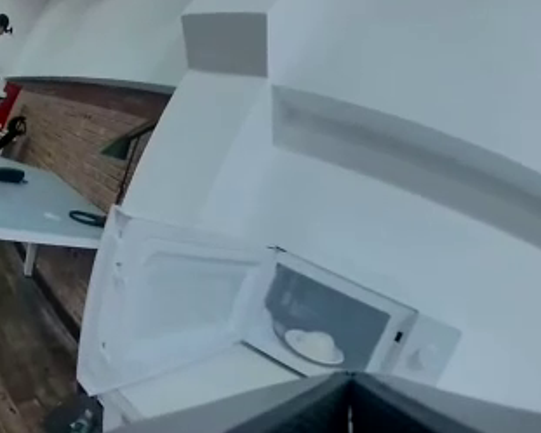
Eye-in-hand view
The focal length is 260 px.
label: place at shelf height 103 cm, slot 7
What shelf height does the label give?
The label gives a shelf height of 103 cm.
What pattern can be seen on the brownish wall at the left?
It has a brick pattern of rows of small rectangles.
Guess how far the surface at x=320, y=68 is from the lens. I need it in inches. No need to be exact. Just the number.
33
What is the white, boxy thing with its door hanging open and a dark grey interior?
It looks like a microwave oven.
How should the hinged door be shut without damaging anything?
Push it gently by its free edge until it latches, making sure nothing sticks out of the opening first.
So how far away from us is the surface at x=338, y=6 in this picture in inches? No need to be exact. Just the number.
34
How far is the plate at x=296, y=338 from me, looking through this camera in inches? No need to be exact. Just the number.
24
